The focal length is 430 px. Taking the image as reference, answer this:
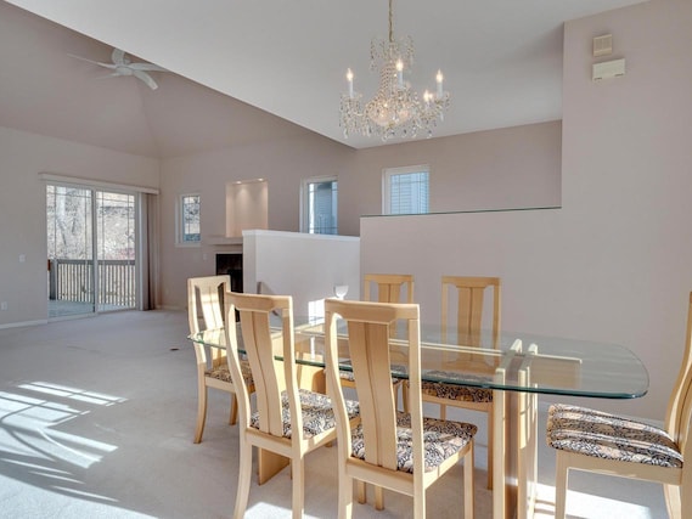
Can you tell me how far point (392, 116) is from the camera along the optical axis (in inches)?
105

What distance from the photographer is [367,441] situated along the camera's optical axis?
1.44 meters

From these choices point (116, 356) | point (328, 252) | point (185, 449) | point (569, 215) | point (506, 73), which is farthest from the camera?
point (328, 252)

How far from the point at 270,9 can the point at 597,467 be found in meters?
2.89

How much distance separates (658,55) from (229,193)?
20.4 ft

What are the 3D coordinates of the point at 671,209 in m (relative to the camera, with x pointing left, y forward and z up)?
(-1.96, 2.60, 0.30)

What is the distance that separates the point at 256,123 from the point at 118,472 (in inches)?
215

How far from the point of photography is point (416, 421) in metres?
1.33

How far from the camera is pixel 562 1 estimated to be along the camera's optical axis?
258 cm

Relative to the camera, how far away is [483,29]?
2.88m

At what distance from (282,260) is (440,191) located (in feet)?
7.37

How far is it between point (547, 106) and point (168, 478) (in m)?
4.55

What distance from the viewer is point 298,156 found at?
6.61 meters

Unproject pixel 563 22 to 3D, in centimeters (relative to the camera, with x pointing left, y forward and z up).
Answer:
(-141, 280, 154)

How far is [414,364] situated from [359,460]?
1.50ft

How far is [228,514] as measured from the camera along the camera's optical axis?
1.80 m

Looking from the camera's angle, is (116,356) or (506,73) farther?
(116,356)

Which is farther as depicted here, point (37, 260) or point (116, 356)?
point (37, 260)

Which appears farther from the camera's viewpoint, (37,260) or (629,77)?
(37,260)

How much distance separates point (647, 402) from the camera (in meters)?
2.72

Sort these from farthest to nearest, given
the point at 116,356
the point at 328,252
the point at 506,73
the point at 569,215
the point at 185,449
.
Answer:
the point at 328,252
the point at 116,356
the point at 506,73
the point at 569,215
the point at 185,449

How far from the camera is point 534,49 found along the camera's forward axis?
10.3 ft

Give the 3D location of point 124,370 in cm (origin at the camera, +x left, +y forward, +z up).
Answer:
(205, 392, -102)
